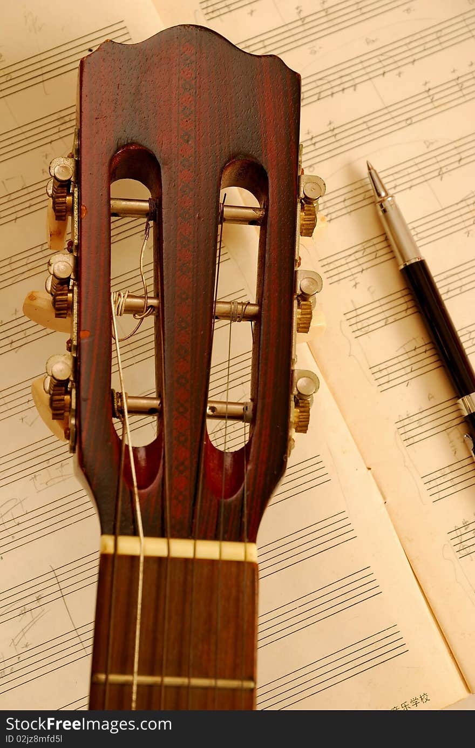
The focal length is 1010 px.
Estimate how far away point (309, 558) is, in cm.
42.6
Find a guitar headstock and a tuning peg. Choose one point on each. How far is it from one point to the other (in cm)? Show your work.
Guitar headstock: pixel (185, 167), depth ≈ 34.5 cm
Tuning peg: pixel (59, 200), depth ≈ 35.0 cm
Gap across the image ≈ 4.5 cm
Depth gap = 35.0 − 34.5 = 0.5 cm
Total distance = √(gap across the image² + depth gap²) = √(4.5² + 0.5²) = 4.5 cm
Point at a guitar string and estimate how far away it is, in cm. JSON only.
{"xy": [198, 489], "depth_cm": 33.5}
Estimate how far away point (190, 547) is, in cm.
33.3
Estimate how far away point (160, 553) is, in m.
0.33
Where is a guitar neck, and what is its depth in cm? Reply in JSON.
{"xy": [176, 627], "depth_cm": 32.8}
